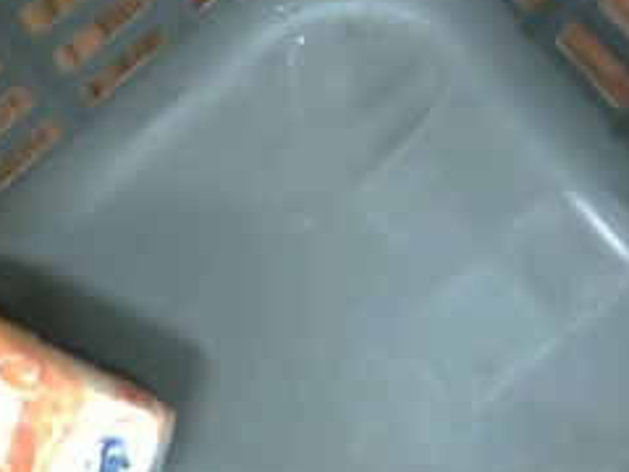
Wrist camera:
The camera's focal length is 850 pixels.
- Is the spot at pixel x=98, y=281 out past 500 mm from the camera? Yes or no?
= No
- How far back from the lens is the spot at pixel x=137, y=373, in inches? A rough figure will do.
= 10
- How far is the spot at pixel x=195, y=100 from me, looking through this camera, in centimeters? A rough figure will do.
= 25
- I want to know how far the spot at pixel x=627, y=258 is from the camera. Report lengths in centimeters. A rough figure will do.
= 26
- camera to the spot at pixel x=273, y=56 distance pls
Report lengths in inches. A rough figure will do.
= 10
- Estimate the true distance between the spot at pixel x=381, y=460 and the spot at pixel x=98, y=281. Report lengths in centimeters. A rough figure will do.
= 10
